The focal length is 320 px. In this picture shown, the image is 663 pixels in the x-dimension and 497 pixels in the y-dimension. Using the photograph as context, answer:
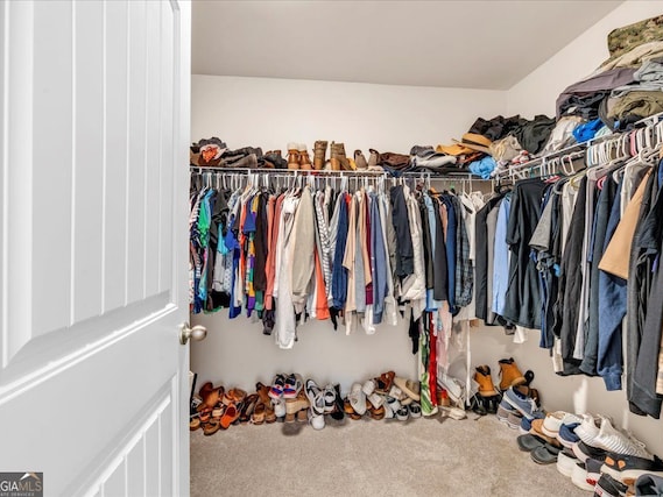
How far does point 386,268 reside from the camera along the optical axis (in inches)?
77.6

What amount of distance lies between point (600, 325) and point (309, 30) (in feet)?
7.10

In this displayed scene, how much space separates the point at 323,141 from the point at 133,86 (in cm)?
189

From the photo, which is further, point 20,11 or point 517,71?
point 517,71

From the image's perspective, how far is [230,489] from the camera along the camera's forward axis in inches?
64.7

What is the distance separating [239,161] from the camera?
7.15 ft

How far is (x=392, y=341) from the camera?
262 cm

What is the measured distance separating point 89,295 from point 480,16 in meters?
2.32

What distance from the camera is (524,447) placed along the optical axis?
1.89 m

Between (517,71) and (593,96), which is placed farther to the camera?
(517,71)

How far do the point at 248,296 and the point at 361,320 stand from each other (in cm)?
75

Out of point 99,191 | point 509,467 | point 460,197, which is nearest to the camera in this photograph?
point 99,191

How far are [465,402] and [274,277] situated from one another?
68.4 inches

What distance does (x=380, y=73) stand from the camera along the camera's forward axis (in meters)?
2.48

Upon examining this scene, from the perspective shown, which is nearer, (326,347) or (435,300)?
(435,300)

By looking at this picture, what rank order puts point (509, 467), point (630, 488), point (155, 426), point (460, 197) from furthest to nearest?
1. point (460, 197)
2. point (509, 467)
3. point (630, 488)
4. point (155, 426)

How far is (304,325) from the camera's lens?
2.55 meters

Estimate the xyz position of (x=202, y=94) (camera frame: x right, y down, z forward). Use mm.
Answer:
(-1004, -1198, 2524)

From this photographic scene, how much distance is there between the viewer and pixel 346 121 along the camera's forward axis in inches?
103

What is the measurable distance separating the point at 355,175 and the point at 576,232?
138 centimetres

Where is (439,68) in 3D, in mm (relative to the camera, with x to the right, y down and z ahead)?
(819, -1360, 2381)

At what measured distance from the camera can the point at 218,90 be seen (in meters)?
2.54

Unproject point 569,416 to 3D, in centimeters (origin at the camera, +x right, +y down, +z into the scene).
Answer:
(139, 98, 183)
